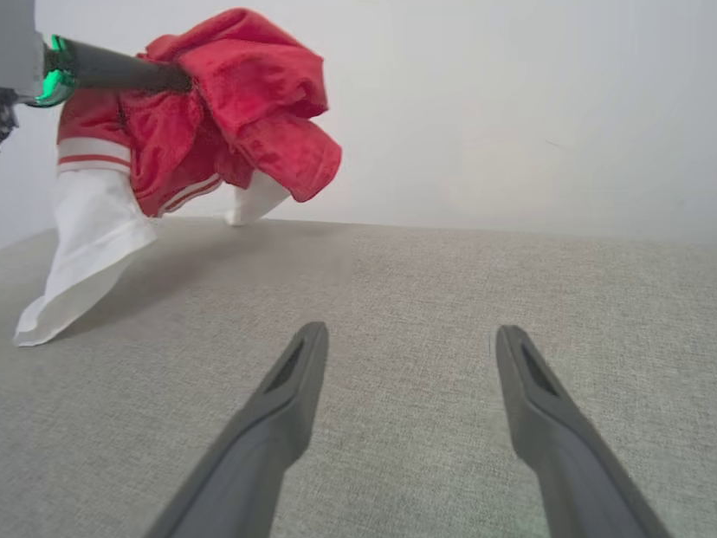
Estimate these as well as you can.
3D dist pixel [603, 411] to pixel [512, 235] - 18.2 centimeters.
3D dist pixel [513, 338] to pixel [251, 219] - 38.2 centimeters.
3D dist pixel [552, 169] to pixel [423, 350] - 36.9 centimeters.
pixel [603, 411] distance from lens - 17.6 centimeters.
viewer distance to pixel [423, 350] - 22.8 centimeters.
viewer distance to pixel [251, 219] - 44.5 centimeters.
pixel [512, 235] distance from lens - 33.3 centimeters.
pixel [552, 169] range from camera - 49.3 centimeters.
